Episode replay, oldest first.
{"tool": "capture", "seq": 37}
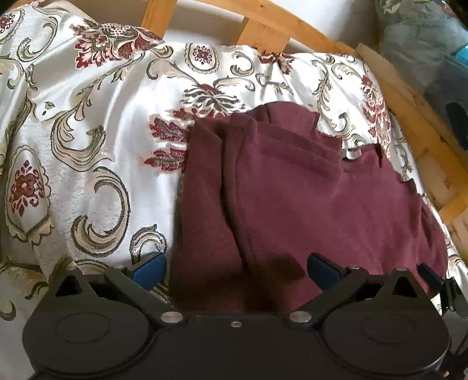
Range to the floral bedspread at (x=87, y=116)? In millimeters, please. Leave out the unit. 160
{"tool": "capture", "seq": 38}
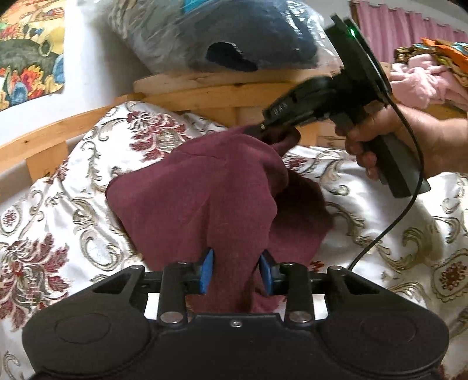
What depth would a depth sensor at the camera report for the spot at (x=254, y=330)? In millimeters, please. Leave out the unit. 54
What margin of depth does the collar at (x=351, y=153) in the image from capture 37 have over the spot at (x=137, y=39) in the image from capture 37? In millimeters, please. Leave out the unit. 81
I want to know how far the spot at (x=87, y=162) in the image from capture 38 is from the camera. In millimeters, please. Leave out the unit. 354
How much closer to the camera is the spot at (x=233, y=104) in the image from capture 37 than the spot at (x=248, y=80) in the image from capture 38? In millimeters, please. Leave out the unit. 187
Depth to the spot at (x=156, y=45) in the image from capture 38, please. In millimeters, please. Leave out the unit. 393
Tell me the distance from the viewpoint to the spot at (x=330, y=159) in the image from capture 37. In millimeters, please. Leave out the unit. 237
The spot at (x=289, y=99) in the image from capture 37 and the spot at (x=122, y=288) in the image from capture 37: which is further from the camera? spot at (x=289, y=99) in the image from capture 37
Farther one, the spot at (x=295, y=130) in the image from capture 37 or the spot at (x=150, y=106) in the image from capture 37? spot at (x=295, y=130) in the image from capture 37
